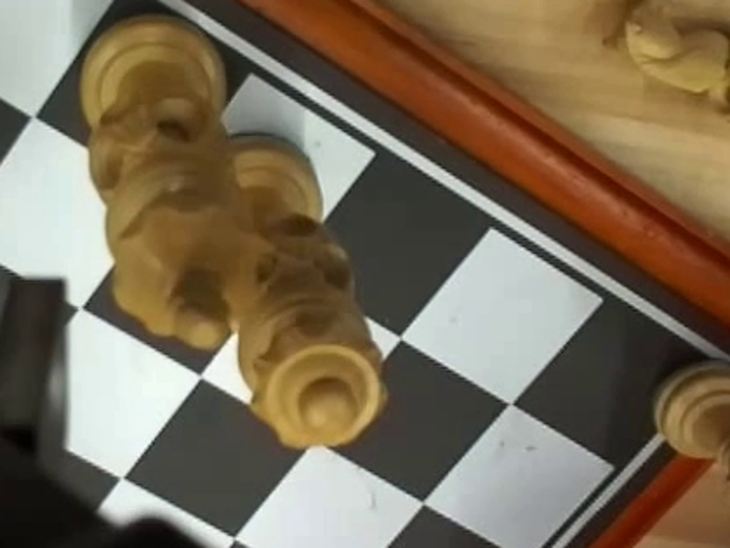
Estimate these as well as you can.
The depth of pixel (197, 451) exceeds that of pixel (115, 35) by 6.4 centimetres.
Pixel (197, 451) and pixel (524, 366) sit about 9.4 centimetres from each other.
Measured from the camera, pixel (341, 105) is 32.3 centimetres away.
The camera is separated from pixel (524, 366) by 36.6 centimetres.
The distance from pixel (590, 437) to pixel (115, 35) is 18.0 centimetres.
